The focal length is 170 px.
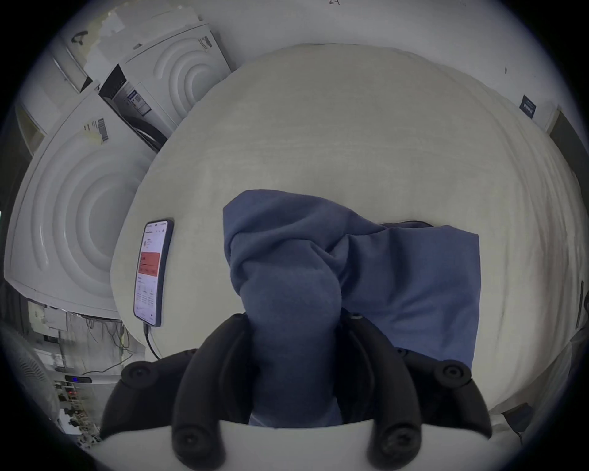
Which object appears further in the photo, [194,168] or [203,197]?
[194,168]

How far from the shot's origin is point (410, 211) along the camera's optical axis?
6.21 inches

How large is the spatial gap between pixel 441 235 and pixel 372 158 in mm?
122

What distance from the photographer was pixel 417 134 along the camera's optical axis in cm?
18.6

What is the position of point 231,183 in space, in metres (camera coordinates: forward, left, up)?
(0.222, 0.087, 0.072)

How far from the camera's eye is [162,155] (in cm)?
32.3

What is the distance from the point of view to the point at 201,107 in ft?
1.204

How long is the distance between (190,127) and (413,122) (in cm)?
48.3

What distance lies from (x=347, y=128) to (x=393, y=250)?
187 millimetres

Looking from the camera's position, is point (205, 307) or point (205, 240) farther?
point (205, 240)

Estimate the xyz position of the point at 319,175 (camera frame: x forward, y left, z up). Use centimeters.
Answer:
(19.5, -2.9, 7.1)

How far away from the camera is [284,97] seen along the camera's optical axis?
27.7 centimetres

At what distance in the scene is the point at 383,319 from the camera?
0.378 feet

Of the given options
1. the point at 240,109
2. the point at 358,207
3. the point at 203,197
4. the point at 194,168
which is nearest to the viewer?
the point at 358,207

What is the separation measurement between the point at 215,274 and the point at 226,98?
0.447m

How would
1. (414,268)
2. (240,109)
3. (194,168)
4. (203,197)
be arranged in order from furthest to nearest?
1. (240,109)
2. (194,168)
3. (203,197)
4. (414,268)

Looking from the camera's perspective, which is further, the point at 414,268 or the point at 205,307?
the point at 205,307

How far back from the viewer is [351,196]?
0.583 ft

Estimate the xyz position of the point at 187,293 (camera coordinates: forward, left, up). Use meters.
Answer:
(0.184, 0.133, -0.072)

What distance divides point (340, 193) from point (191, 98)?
754 millimetres

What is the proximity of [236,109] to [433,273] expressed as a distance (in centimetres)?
42.7

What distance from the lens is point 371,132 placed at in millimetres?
201

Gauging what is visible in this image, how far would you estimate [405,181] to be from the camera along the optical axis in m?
0.169
